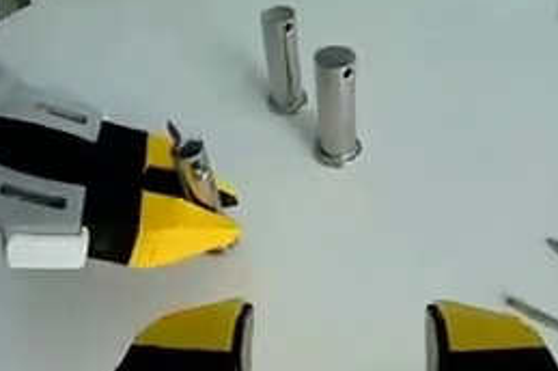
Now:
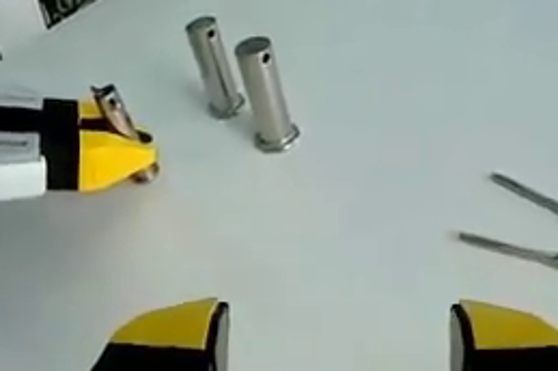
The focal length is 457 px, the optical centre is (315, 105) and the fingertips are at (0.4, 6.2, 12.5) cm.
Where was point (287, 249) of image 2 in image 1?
[333, 277]
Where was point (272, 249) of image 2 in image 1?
[318, 274]
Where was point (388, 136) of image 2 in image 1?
[453, 171]
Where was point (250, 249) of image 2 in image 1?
[298, 266]
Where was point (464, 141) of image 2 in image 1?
[526, 193]
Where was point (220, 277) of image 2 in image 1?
[260, 287]
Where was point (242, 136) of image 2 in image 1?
[301, 139]
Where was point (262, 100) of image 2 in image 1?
[332, 113]
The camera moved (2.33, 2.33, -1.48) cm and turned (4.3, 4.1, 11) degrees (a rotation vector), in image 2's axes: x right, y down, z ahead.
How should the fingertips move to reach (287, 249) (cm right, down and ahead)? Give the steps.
In image 1: (333, 277)
Lens distortion: small
With the camera's turn undone = (333, 277) rotated by (-4.3, -4.1, -11) degrees = (337, 313)
Parallax in y = 313 - 249 = 64 px
Pixels from centre = 313 - 105 = 208 px
Depth = (focal length * move down - pixels from centre * move ahead) / parallax = (457 * 2.33 - 208 * (-1.48)) / 64 = (1064.81 - (-307.84)) / 64 = 1372.65 / 64 = 21.4 cm
Right of the camera ~ -1.3 cm
Down from the camera ~ 7.0 cm
Offset = (right, down, depth) - fingertips = (-1.3, 7.0, 21.4) - (0.4, 6.2, 12.5) = (-1.7, 0.8, 8.9) cm
Between the fingers? no
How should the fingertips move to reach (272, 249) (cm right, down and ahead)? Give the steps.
In image 1: (318, 274)
Lens distortion: small
With the camera's turn undone = (318, 274) rotated by (-4.3, -4.1, -11) degrees = (322, 313)
Parallax in y = 313 - 249 = 64 px
Pixels from centre = 313 - 105 = 208 px
Depth = (focal length * move down - pixels from centre * move ahead) / parallax = (457 * 2.33 - 208 * (-1.48)) / 64 = (1064.81 - (-307.84)) / 64 = 1372.65 / 64 = 21.4 cm
Right of the camera ~ -2.1 cm
Down from the camera ~ 7.0 cm
Offset = (right, down, depth) - fingertips = (-2.1, 7.0, 21.4) - (0.4, 6.2, 12.5) = (-2.5, 0.8, 8.9) cm
Between the fingers? no
